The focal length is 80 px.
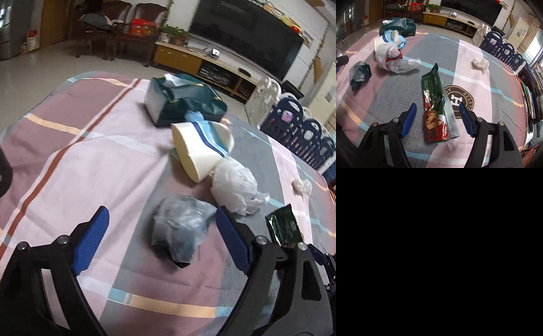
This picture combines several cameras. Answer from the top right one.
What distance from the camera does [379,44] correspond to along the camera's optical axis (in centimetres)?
16.8

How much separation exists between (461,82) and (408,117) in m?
0.15

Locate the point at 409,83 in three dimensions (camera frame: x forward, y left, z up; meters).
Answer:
(0.166, 0.063, 0.001)

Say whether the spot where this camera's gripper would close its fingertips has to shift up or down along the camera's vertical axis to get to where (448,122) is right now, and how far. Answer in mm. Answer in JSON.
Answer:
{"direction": "down", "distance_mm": 21}

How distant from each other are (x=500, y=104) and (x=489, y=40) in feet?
4.40

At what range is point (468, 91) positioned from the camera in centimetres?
18.7

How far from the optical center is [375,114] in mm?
111

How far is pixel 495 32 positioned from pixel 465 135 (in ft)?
4.88

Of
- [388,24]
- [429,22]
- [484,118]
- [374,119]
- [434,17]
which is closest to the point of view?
[374,119]

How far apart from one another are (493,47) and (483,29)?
0.39 meters

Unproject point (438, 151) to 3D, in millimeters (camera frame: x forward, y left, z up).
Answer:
(102, 1, -118)

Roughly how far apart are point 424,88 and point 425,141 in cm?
10.3

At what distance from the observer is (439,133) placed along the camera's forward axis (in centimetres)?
9.5

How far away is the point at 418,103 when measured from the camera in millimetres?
146

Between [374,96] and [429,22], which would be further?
[429,22]

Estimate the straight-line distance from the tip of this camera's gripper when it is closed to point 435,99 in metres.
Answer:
0.01

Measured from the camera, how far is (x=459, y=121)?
14.2cm

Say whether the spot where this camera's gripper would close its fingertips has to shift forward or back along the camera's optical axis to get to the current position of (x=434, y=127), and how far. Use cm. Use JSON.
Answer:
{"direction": "back", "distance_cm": 2.5}

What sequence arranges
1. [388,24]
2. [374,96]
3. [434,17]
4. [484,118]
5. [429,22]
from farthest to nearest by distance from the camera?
[429,22], [434,17], [388,24], [484,118], [374,96]

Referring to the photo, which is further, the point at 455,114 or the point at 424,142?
the point at 455,114

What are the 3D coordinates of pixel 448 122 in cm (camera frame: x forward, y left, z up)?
(10.7, -1.4, -5.7)

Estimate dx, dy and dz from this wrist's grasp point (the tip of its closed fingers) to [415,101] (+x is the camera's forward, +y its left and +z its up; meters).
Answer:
(0.019, 0.045, 0.002)

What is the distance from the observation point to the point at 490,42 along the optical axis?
3.354 ft

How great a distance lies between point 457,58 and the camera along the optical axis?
256 millimetres

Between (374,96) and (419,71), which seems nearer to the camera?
(374,96)

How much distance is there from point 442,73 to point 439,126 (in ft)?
0.44

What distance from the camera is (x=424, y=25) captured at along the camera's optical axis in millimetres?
1682
